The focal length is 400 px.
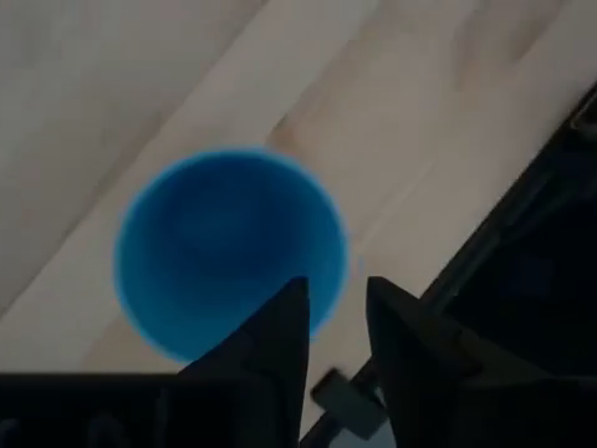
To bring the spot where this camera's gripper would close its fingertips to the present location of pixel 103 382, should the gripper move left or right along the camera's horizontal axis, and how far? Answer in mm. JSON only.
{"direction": "left", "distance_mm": 28}

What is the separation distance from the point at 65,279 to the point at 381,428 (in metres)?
0.244

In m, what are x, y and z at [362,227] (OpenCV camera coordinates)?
(0.043, 0.002, 0.268)

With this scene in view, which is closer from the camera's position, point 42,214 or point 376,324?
point 376,324

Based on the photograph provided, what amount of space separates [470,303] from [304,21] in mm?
225

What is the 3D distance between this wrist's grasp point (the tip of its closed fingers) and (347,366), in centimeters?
19.8

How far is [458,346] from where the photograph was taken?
0.216 feet

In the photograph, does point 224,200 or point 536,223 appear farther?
point 536,223

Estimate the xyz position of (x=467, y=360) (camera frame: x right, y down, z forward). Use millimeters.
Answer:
(26, 21, 61)

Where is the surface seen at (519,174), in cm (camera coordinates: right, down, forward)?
(16.0, -3.6, 28.9)

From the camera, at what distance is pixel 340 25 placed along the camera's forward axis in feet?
0.780

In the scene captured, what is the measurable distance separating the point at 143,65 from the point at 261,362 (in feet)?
0.668

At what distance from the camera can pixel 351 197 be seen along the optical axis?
26.2 cm

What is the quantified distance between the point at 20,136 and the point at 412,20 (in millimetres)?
233

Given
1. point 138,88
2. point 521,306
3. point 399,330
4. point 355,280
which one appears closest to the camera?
point 399,330

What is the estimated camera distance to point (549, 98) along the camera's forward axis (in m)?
0.284

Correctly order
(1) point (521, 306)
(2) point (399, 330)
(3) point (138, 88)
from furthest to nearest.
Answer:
1. (1) point (521, 306)
2. (3) point (138, 88)
3. (2) point (399, 330)

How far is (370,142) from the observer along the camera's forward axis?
0.257m

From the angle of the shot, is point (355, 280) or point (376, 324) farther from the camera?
point (355, 280)

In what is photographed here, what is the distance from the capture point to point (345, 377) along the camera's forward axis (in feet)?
0.939

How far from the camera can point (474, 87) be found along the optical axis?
268mm

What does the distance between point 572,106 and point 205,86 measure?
0.260 m

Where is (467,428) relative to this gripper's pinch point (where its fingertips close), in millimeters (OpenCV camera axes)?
(12, 8, -54)

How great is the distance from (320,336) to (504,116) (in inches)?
7.85

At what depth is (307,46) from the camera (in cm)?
23.6

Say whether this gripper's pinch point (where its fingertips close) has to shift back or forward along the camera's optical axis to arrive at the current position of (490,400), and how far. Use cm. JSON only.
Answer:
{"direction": "back", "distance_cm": 6.1}

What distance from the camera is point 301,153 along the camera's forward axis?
24.8cm
